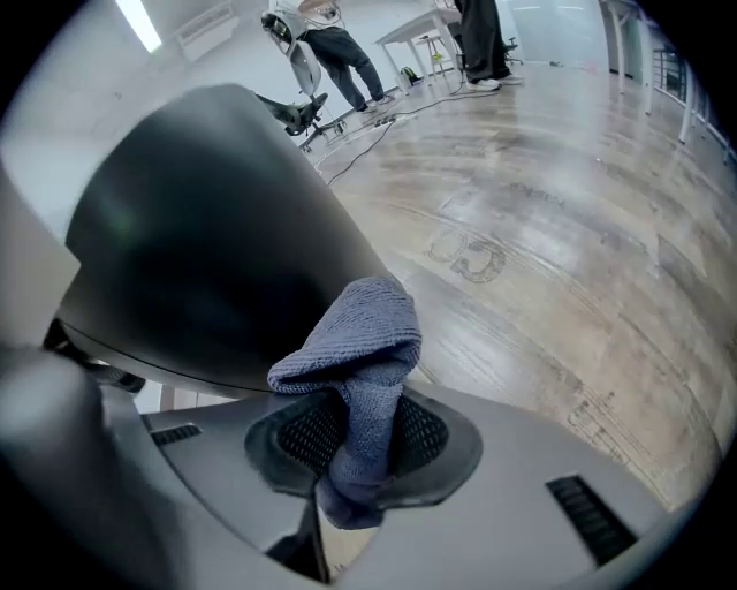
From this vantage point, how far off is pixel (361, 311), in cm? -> Its depth is about 7.8 centimeters.
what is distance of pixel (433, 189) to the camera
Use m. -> Around 0.310 meters.
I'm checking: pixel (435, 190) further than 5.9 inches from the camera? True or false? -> true
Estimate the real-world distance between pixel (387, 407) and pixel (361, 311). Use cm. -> About 4.9 centimeters, straight-line.
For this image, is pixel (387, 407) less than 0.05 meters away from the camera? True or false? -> false
